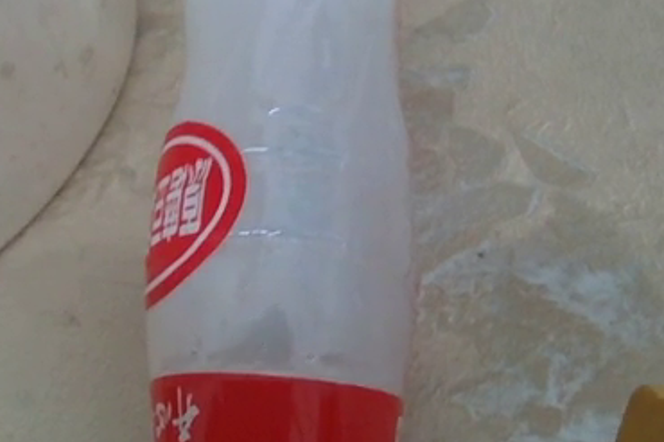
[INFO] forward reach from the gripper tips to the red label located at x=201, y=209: 4.1 centimeters.
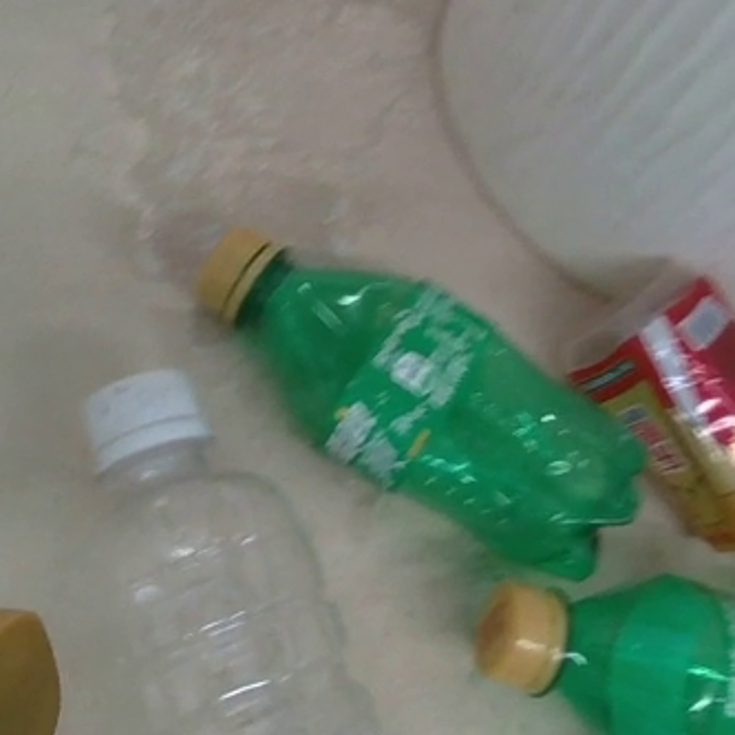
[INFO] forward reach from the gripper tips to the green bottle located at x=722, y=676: 11.2 centimeters.
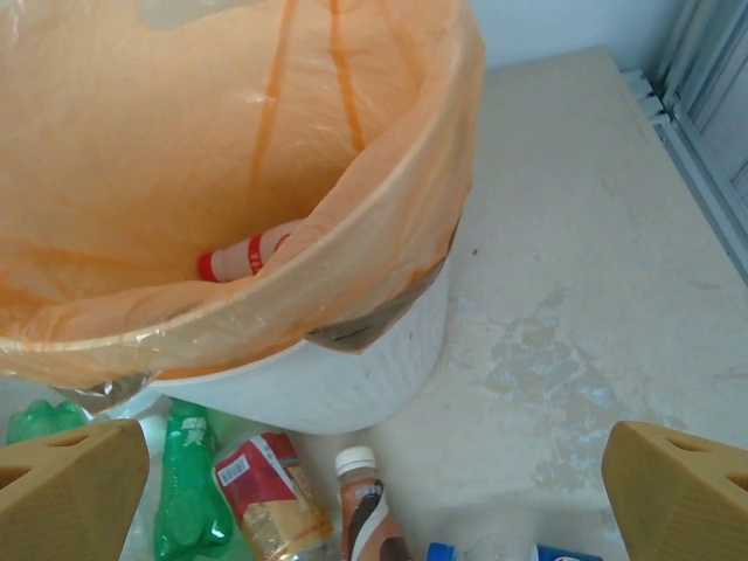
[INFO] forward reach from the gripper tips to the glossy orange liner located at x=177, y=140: 29.5 centimeters.
